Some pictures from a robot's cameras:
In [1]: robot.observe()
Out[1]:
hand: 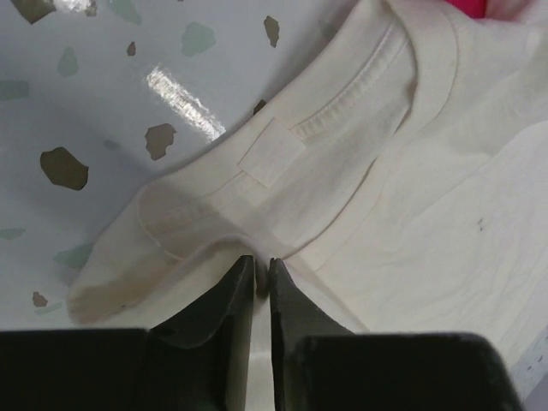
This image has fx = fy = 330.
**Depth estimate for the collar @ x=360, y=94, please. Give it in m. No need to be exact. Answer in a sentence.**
The distance from the camera to the collar @ x=360, y=94 is 0.18 m.

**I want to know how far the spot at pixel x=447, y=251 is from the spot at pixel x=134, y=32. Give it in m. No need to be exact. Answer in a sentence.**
A straight line from the spot at pixel x=447, y=251 to the spot at pixel x=134, y=32 would be 0.30 m long.

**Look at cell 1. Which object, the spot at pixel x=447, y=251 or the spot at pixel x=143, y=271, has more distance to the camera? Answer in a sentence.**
Of the spot at pixel x=447, y=251 and the spot at pixel x=143, y=271, the more distant from the viewpoint is the spot at pixel x=447, y=251.

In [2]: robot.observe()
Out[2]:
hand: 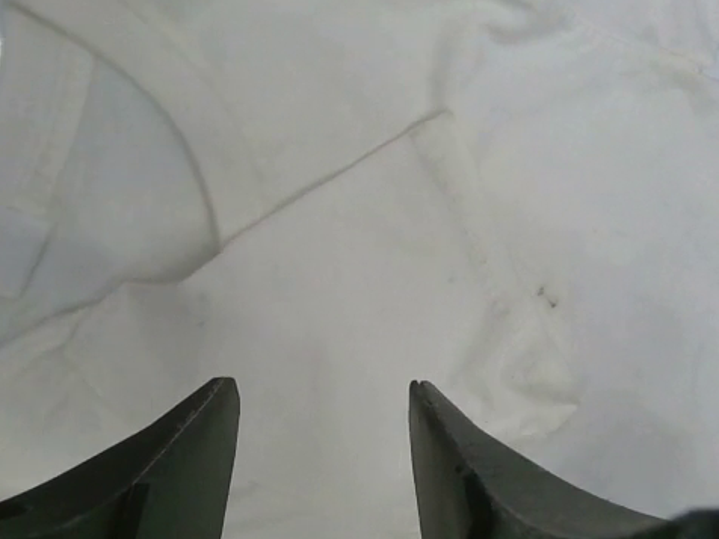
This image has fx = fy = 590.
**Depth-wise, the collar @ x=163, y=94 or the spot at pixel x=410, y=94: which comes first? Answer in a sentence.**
The nearer to the camera, of the collar @ x=163, y=94 and the spot at pixel x=410, y=94, is the collar @ x=163, y=94.

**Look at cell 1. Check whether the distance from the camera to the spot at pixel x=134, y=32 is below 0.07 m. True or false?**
False

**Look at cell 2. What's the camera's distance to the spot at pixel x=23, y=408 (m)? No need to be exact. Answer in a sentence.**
The distance between the camera and the spot at pixel x=23, y=408 comes out to 0.22 m.

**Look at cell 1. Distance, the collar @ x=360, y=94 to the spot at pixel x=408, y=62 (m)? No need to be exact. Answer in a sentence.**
The real-world distance between the collar @ x=360, y=94 and the spot at pixel x=408, y=62 is approximately 0.03 m.

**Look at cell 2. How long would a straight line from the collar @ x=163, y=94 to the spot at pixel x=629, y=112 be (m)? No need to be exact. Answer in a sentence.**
The vector from the collar @ x=163, y=94 to the spot at pixel x=629, y=112 has a length of 0.24 m.

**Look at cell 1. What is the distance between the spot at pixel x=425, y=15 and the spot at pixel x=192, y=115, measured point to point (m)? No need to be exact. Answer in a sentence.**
The 3D distance between the spot at pixel x=425, y=15 and the spot at pixel x=192, y=115 comes to 0.12 m.

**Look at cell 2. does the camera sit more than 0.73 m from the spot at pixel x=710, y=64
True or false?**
False

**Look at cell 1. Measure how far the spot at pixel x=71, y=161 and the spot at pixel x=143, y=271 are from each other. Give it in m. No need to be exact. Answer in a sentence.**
Measured in 3D, the distance from the spot at pixel x=71, y=161 to the spot at pixel x=143, y=271 is 0.06 m.

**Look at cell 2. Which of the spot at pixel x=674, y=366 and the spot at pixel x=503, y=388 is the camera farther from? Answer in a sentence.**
Seen from the camera, of the spot at pixel x=674, y=366 and the spot at pixel x=503, y=388 the further one is the spot at pixel x=674, y=366.

